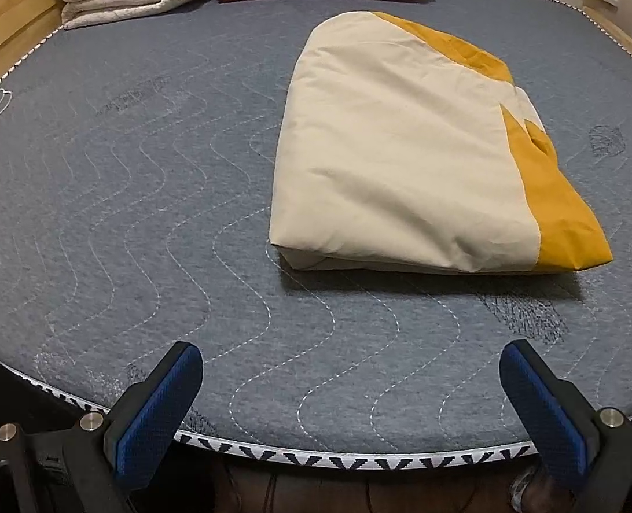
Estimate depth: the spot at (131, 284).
30.5 cm.
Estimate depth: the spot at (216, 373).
25.7 cm.
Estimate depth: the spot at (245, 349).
26.8 cm.
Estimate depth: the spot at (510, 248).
23.9 cm.
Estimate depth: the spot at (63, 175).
40.6 cm.
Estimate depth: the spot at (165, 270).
31.2 cm.
